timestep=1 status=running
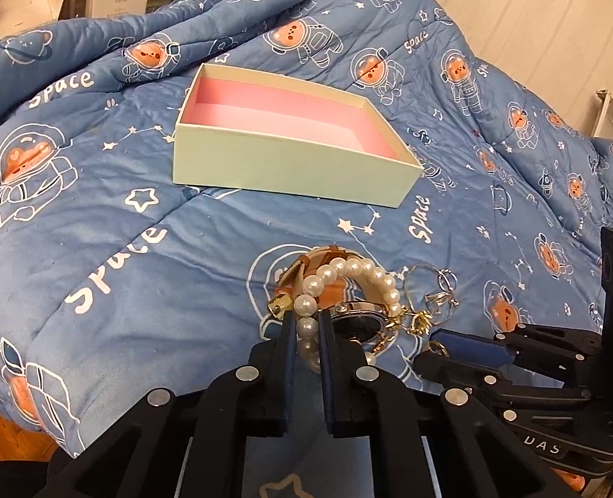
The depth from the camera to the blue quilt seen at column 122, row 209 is 15 cm.
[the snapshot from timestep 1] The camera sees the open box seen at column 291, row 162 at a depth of 20 cm.
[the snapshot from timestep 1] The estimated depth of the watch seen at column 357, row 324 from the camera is 14 cm.
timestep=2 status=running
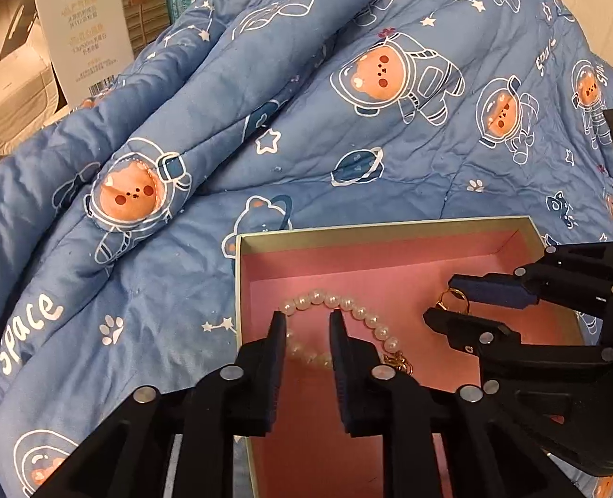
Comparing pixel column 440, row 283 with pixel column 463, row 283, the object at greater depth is pixel column 440, row 283.
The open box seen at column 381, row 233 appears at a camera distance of 16 cm.
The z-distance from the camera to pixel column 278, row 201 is 21 cm.
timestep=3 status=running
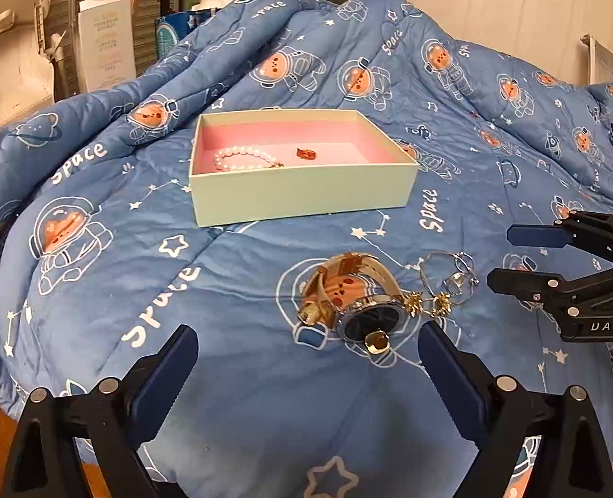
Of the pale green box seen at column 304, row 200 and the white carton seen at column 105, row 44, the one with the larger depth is the white carton.
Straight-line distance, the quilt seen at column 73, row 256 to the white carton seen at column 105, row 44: 50 cm.
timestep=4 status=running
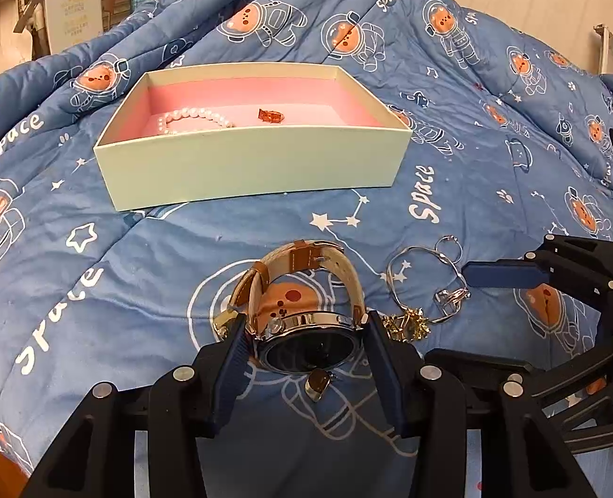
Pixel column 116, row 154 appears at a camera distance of 13 cm.
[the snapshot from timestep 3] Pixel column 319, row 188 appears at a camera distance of 23 cm.
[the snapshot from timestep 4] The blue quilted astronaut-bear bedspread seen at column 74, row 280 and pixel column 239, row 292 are 10 cm apart.
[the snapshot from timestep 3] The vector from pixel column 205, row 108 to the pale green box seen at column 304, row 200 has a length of 26 cm.
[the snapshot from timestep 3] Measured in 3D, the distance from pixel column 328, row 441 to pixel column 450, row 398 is 7 cm.
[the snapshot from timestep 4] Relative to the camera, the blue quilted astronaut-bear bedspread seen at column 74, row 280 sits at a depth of 12 cm.
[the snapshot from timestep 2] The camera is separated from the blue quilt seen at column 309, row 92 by 20 cm.
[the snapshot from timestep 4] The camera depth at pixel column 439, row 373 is 7 cm.
